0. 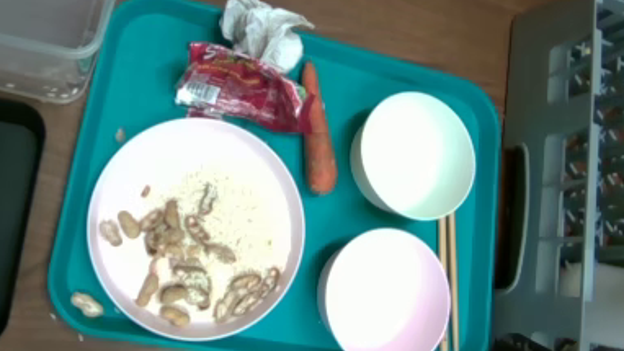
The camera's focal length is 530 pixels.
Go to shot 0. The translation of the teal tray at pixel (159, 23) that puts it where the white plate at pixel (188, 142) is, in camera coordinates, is 0.03 metres to the right, 0.11 metres down and 0.03 metres back.
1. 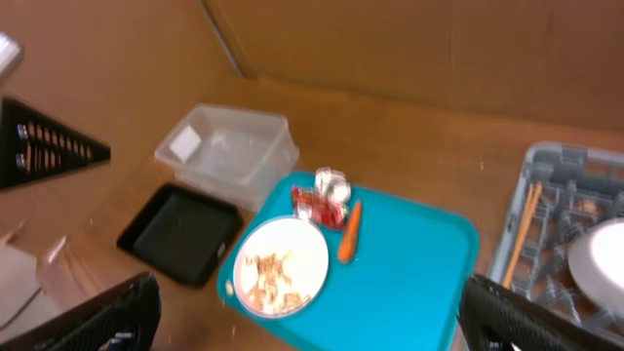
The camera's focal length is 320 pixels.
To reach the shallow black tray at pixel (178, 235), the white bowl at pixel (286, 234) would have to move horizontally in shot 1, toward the left.
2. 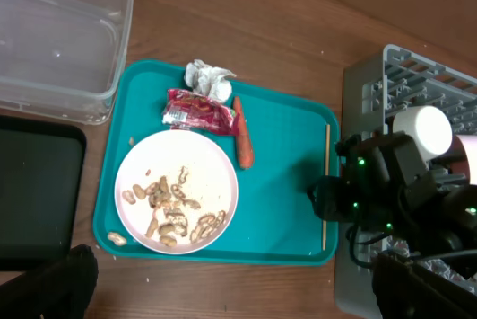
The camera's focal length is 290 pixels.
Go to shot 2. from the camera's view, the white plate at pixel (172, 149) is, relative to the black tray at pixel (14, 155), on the right.
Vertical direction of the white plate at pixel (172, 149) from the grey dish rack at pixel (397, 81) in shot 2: down
